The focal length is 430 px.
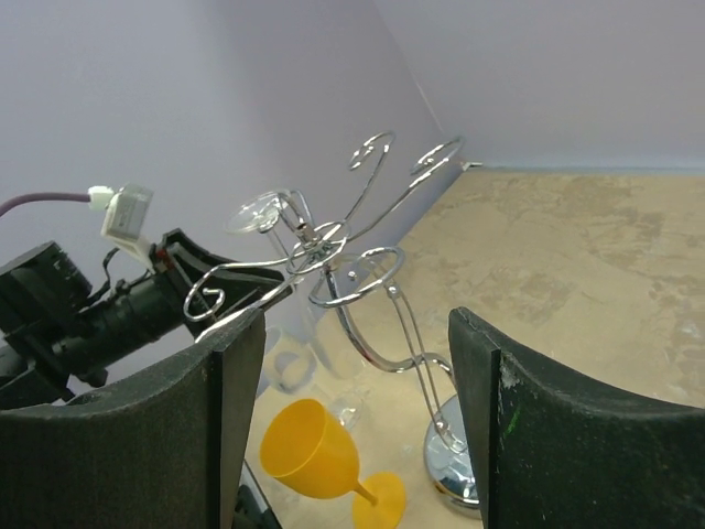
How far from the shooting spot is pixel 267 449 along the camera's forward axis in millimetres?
440

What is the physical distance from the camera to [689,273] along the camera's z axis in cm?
48.5

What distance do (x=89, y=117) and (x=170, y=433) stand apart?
68.9 cm

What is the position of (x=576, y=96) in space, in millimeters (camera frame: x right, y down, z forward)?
(333, -267, 657)

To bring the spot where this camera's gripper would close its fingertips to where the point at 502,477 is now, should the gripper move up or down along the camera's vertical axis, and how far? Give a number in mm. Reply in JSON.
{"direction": "down", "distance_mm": 30}

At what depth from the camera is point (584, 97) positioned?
0.650m

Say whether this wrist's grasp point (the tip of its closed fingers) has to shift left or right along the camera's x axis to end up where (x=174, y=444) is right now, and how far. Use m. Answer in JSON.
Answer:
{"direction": "left", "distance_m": 0.032}

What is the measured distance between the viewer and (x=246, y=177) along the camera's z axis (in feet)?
2.442

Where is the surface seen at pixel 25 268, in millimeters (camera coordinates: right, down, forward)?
(-260, -2, 332)

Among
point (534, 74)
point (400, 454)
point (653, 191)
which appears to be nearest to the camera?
point (400, 454)

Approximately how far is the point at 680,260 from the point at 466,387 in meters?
0.514

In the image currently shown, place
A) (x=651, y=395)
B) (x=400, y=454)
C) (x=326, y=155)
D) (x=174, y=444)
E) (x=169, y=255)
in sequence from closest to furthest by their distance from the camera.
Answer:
1. (x=174, y=444)
2. (x=169, y=255)
3. (x=651, y=395)
4. (x=400, y=454)
5. (x=326, y=155)

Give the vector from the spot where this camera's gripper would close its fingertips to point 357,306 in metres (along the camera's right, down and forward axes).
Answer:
(-0.003, 0.052, 0.663)

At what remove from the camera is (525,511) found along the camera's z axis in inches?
3.27

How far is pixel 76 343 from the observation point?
1.176 ft

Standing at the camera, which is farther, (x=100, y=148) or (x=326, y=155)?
(x=326, y=155)

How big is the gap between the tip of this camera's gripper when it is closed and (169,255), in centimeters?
26.6

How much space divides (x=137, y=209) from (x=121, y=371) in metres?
0.472

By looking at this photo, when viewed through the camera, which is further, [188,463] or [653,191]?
[653,191]

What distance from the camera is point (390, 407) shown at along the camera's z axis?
59.8cm

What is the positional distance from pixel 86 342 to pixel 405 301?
0.459m

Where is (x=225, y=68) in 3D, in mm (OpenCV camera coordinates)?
(-217, -325, 693)

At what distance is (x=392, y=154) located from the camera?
0.890m

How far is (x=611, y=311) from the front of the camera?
50.8cm

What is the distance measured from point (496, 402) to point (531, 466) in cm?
2.1

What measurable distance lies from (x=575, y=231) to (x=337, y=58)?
0.511 m

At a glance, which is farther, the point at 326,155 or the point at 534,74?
the point at 326,155
